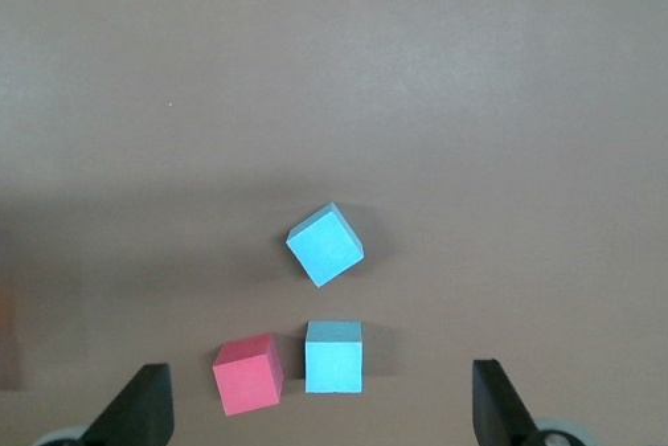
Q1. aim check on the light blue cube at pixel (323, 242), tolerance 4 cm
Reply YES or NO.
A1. NO

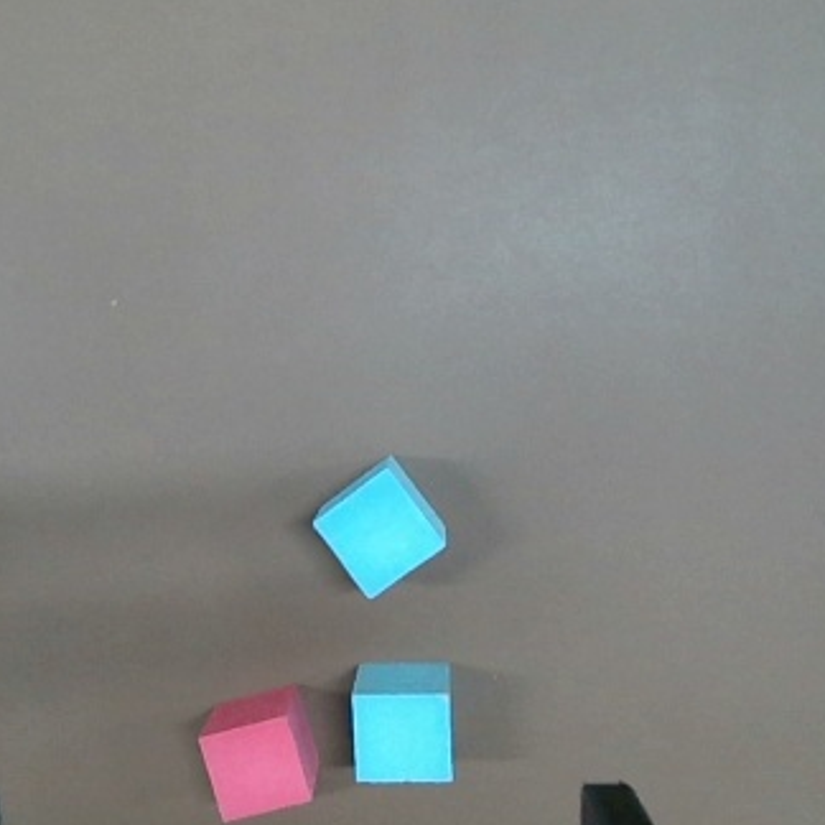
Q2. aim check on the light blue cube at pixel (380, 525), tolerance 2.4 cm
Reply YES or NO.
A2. NO

